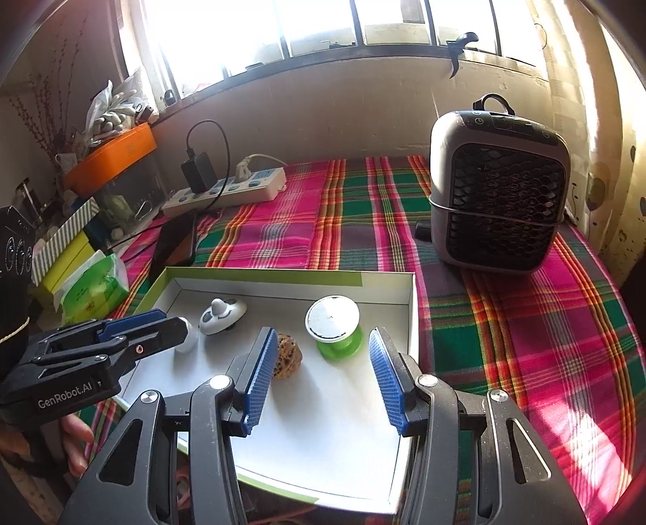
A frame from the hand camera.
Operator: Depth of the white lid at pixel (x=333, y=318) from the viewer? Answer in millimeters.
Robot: 152 millimeters
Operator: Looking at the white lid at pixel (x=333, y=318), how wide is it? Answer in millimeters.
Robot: 34 millimeters
